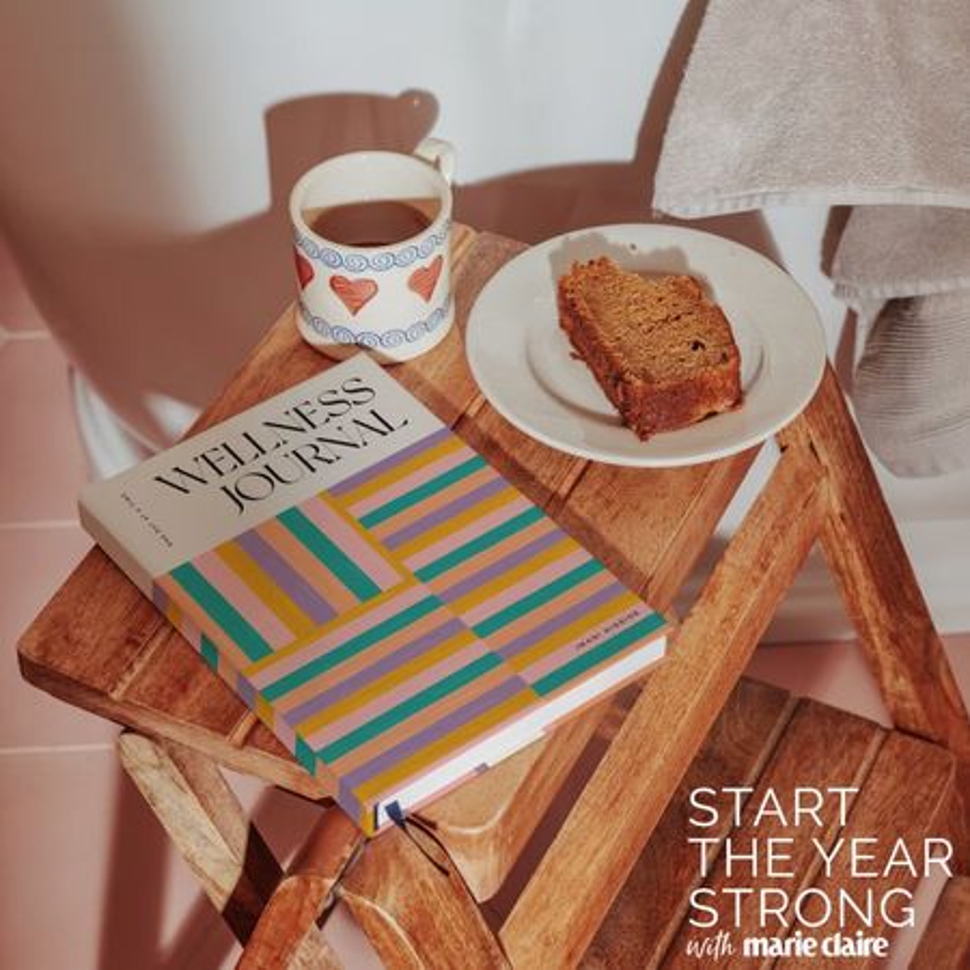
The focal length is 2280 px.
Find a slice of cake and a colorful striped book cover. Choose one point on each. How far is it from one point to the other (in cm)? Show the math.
Slice of cake: pixel (652, 345), depth ≈ 108.9 cm
Colorful striped book cover: pixel (373, 587), depth ≈ 100.8 cm
Gap across the image ≈ 17.0 cm
Depth gap = 108.9 − 100.8 = 8.1 cm
Straight-line distance = √(gap across the image² + depth gap²) = √(17.0² + 8.1²) = 18.8 cm
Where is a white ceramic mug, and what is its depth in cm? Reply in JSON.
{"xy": [376, 274], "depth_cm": 108.2}
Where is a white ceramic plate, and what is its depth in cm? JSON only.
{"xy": [574, 393], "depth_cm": 109.1}
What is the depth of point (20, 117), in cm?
131.0
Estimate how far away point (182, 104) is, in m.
1.279
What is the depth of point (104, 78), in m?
1.274
